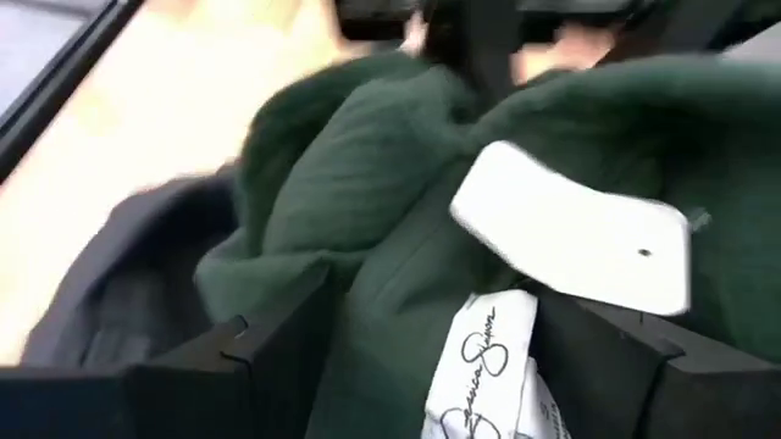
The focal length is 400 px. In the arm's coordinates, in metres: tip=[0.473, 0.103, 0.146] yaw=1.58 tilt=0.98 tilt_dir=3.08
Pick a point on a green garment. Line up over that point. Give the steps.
Green garment: pixel (391, 329)
Going straight down, the gripper lands at: (427, 286)
Offset right in the image ≈ -0.010 m
Offset up in the image ≈ -0.016 m
Image right, in the arm's axes = (cos(yaw), sin(yaw)) = (cos(1.58), sin(1.58)) = (-0.009, 1.000)
Image up, in the arm's axes = (-sin(yaw), cos(yaw)) = (-1.000, -0.009)
Move = offset right × image right + offset up × image up = -0.010 × (-0.009, 1.000) + (-0.016) × (-1.000, -0.009) = (0.016, -0.010) m
New position = tip + move = (0.473, 0.103) + (0.016, -0.010) = (0.489, 0.093) m
Distance to move = √(0.016² + (-0.010)²) = 0.019 m
Already lined up (within 0.02 m)? 0.019 < 0.02, so yes
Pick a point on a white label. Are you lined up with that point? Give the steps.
White label: pixel (572, 239)
Going straight down, the gripper lands at: (427, 286)
Offset right in the image ≈ 0.029 m
Offset up in the image ≈ 0.001 m
Image right, in the arm's axes = (cos(yaw), sin(yaw)) = (cos(1.58), sin(1.58)) = (-0.009, 1.000)
Image up, in the arm's axes = (-sin(yaw), cos(yaw)) = (-1.000, -0.009)
Move = offset right × image right + offset up × image up = 0.029 × (-0.009, 1.000) + 0.001 × (-1.000, -0.009) = (-0.001, 0.029) m
New position = tip + move = (0.473, 0.103) + (-0.001, 0.029) = (0.472, 0.132) m
Distance to move = √((-0.001)² + 0.029²) = 0.029 m
Lined up (within 0.02 m)? 0.029 ≥ 0.02, so no
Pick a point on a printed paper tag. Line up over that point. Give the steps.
Printed paper tag: pixel (482, 366)
Going straight down, the gripper lands at: (427, 286)
Offset right in the image ≈ 0.009 m
Offset up in the image ≈ -0.024 m
Image right, in the arm's axes = (cos(yaw), sin(yaw)) = (cos(1.58), sin(1.58)) = (-0.009, 1.000)
Image up, in the arm's axes = (-sin(yaw), cos(yaw)) = (-1.000, -0.009)
Move = offset right × image right + offset up × image up = 0.009 × (-0.009, 1.000) + (-0.024) × (-1.000, -0.009) = (0.024, 0.009) m
New position = tip + move = (0.473, 0.103) + (0.024, 0.009) = (0.497, 0.112) m
Distance to move = √(0.024² + 0.009²) = 0.026 m
Already lined up (within 0.02 m)? 0.026 ≥ 0.02, so no
